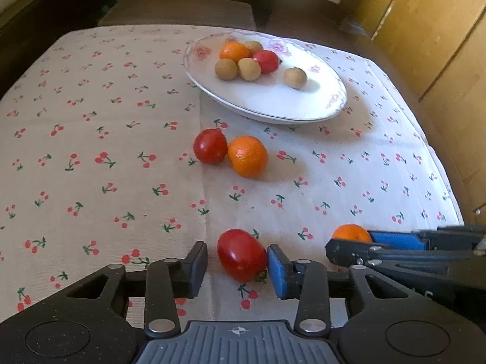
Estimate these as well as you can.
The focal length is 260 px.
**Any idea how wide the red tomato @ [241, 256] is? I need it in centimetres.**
3.4 centimeters

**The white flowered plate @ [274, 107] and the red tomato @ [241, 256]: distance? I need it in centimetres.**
17.4 centimeters

